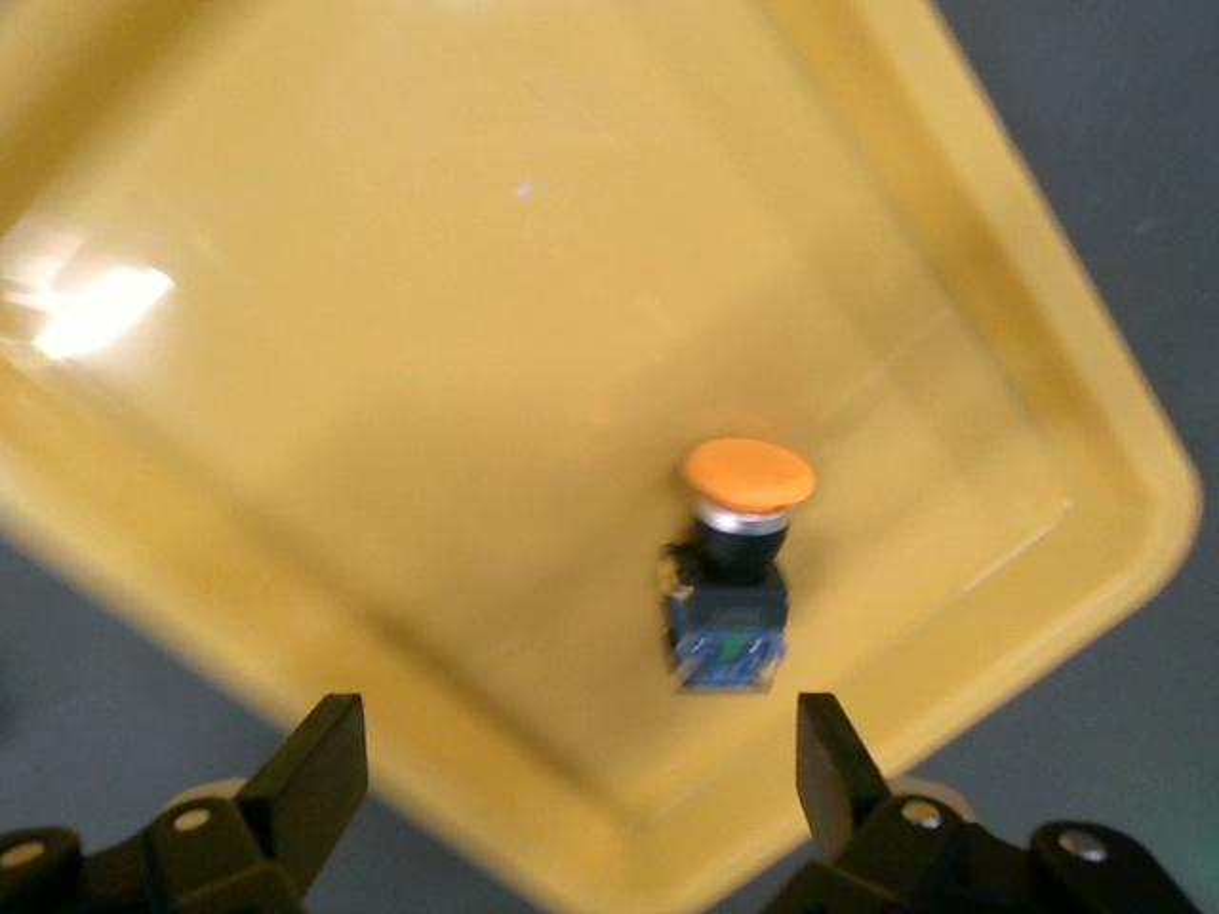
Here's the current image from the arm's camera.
### Estimate the orange-capped button's real width, not how big it looks in the image. Measure in inches.
~1.5 inches.

### Depth of the yellow tray from the viewer? Measure in inches.
~8.4 inches.

### How much distance separates the camera from the orange-capped button? Measure in inches.
~8.6 inches.

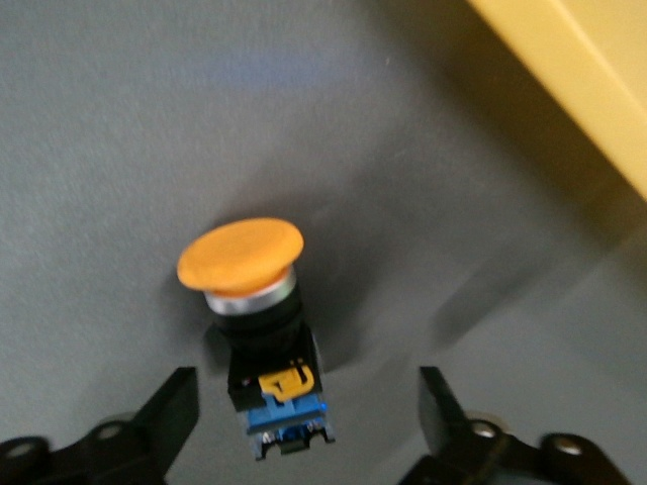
### Estimate the yellow button seen at (244, 257)'s real width, not how big it looks in the image. Measure in inches.
~1.6 inches.

### Depth of the yellow button seen at (244, 257) from the viewer? Measure in inches.
~4.6 inches.

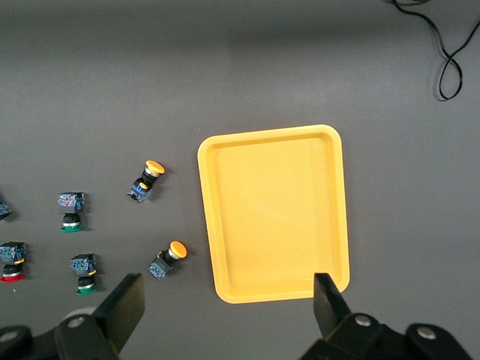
### Estimate the yellow tray's real width, not how big it looks in the image. Measure in inches.
~10.5 inches.

### Depth of the yellow button seen at (177, 247) from the viewer? Measure in inches.
~22.8 inches.

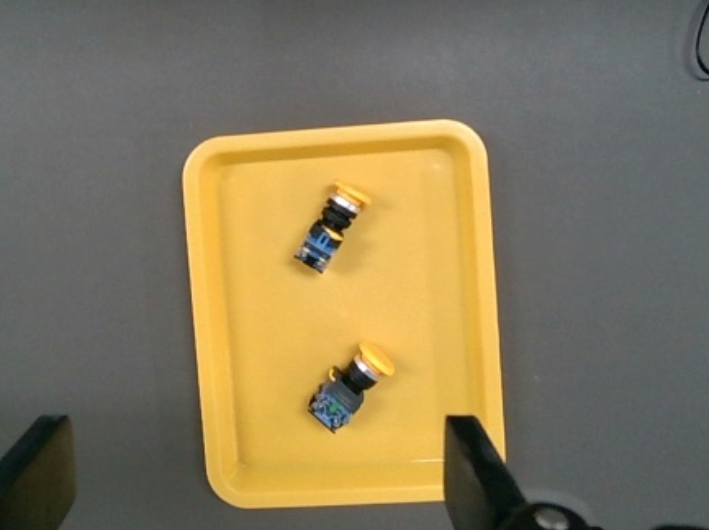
### Depth of the yellow tray from the viewer? Measure in inches.
~22.8 inches.

